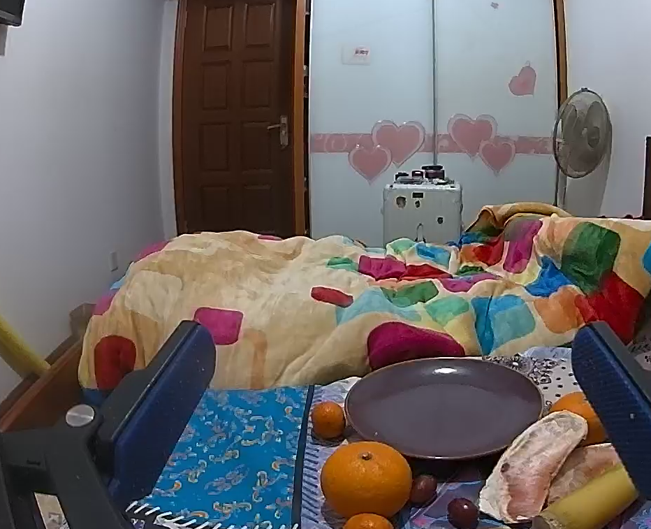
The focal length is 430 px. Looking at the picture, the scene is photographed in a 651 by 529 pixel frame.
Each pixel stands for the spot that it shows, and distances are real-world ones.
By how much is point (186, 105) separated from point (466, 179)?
1897 mm

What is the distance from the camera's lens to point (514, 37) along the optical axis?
78.03 inches

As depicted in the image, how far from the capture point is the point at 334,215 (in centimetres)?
227.5

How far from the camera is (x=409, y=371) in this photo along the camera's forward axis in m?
0.481

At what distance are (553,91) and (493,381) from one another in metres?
2.253

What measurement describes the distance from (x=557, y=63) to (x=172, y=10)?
2567 mm

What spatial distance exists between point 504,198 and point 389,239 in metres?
0.773

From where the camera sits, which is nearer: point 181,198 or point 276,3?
point 276,3

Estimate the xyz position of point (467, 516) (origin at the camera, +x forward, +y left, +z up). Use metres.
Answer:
(0.258, -0.091, -0.184)

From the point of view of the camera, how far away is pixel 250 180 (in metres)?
2.800

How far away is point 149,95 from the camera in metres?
2.481

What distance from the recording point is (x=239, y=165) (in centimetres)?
277.8

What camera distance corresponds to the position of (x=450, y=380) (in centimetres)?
46.1

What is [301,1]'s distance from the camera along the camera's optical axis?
1.941 meters

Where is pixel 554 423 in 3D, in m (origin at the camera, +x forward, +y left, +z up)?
(0.301, -0.181, -0.139)

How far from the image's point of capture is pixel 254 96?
8.715ft

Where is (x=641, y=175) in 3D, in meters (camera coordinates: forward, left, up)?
(1.512, -1.404, 0.358)

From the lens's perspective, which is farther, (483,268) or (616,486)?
(483,268)

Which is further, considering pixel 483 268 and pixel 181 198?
pixel 181 198

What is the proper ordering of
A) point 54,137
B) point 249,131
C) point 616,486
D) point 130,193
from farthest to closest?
point 249,131, point 130,193, point 54,137, point 616,486

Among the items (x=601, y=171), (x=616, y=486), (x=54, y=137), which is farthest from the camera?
(x=601, y=171)

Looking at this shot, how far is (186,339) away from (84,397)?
773mm

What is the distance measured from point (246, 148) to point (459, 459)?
2.678 m
